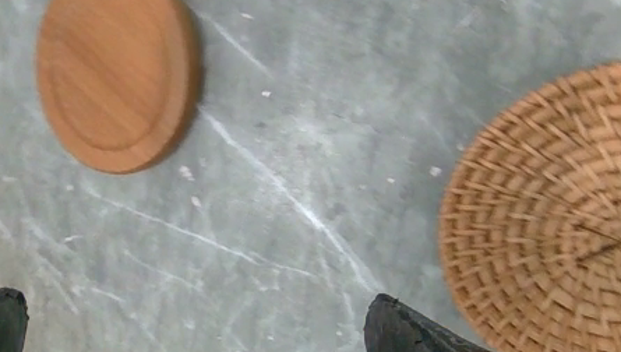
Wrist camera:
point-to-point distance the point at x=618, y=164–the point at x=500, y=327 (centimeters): 6
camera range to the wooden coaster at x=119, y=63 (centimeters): 25
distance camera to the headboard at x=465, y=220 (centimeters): no headboard visible
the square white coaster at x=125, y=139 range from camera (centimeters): not found
